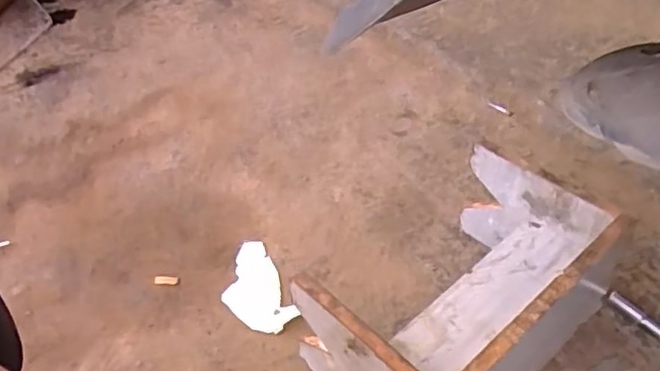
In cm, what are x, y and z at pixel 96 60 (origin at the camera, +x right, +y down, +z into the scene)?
(-47.1, -25.2, 116.5)

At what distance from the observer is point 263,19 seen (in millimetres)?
1246

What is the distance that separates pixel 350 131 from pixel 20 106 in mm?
618

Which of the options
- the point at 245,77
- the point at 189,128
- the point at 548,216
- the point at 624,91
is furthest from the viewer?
the point at 245,77

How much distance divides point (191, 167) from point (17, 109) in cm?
40.9

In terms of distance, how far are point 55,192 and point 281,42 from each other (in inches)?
20.70

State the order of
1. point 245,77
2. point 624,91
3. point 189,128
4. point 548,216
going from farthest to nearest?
point 245,77, point 189,128, point 548,216, point 624,91

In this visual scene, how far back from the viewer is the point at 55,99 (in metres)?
1.053

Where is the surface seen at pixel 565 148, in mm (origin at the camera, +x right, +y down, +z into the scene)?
(356, -57, 922)

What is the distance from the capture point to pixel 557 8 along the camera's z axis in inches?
45.30

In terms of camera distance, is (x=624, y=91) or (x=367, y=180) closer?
(x=624, y=91)

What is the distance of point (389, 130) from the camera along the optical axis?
38.10 inches

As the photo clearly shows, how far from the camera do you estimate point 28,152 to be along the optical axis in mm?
937

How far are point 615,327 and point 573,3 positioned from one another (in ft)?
2.227

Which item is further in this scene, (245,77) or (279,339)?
(245,77)

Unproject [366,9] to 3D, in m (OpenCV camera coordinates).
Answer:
(0.023, -0.115, 0.387)

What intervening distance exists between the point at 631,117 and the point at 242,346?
0.505 metres

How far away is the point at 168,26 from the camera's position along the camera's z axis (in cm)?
125.1

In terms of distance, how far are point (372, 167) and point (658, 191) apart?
0.391 meters

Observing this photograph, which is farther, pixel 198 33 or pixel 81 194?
pixel 198 33

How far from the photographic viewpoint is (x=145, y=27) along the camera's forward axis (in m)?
1.266

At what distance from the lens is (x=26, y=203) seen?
0.865m

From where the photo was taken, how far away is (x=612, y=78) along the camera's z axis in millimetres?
360
